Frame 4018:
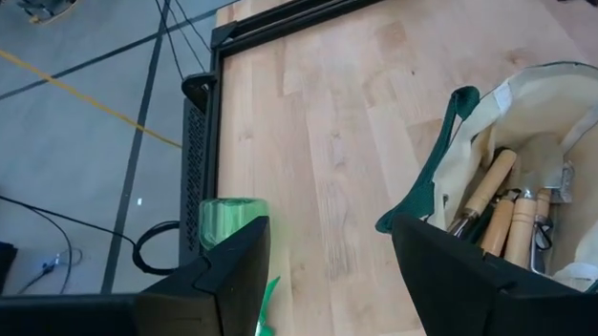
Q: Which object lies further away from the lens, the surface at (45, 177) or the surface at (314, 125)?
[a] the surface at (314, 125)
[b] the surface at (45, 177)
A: b
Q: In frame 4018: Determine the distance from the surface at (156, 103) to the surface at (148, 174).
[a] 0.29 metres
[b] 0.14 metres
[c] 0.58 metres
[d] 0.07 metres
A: c
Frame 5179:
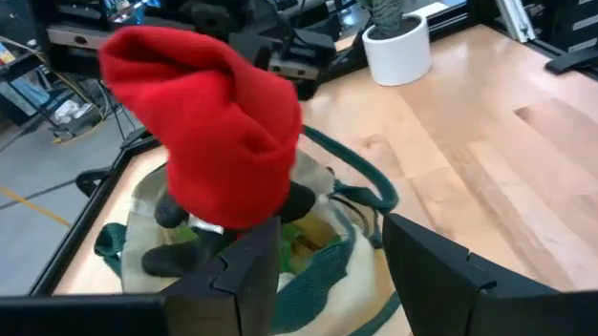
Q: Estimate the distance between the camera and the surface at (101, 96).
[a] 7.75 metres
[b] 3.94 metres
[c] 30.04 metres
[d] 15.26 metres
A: b
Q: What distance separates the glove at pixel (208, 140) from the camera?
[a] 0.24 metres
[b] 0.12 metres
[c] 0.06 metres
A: b
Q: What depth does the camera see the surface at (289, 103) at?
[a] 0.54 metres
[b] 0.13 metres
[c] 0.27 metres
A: b
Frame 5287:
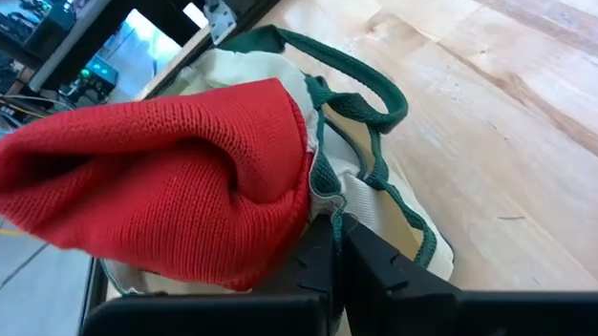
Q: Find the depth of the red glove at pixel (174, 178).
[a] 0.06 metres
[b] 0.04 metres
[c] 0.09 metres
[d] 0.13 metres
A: c
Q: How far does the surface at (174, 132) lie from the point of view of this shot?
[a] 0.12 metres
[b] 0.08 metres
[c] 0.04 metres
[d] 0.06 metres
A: b
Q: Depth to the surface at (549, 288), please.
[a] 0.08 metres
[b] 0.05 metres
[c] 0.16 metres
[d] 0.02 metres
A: c
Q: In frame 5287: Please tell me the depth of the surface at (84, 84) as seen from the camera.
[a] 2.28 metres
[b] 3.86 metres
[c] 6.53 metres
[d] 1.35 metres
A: b
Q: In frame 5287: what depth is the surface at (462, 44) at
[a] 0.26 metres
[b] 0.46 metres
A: a
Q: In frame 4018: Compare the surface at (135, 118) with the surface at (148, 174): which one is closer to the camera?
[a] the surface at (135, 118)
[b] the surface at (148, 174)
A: b
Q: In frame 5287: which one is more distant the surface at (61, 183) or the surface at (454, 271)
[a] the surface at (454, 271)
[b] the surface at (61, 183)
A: a
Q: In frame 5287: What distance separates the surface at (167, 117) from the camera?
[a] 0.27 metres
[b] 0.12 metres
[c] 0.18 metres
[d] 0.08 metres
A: d
